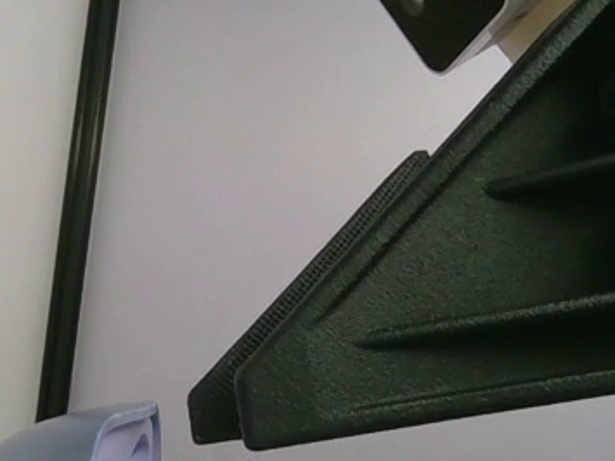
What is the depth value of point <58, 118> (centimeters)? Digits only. 90.4
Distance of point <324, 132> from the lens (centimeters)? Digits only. 83.4
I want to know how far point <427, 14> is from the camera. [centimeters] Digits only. 19.8
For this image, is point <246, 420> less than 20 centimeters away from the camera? yes
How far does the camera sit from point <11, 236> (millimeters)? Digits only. 841
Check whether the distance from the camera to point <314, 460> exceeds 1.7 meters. no
